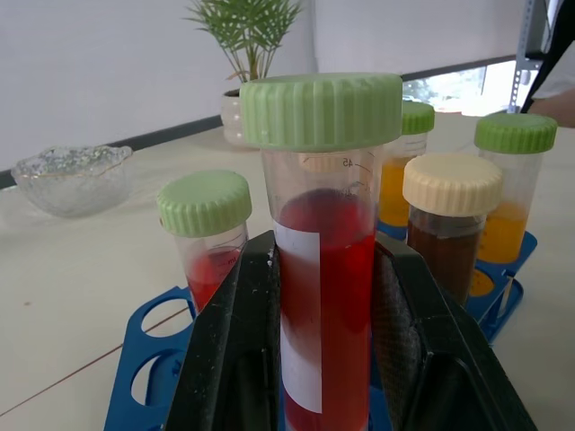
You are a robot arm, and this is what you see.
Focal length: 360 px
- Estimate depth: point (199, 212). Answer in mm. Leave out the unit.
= 119
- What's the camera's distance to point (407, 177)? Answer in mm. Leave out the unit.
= 128
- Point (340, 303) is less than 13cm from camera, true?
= yes
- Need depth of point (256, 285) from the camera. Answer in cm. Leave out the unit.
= 6.9
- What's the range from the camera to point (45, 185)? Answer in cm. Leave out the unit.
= 37.5
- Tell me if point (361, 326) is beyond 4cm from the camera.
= yes
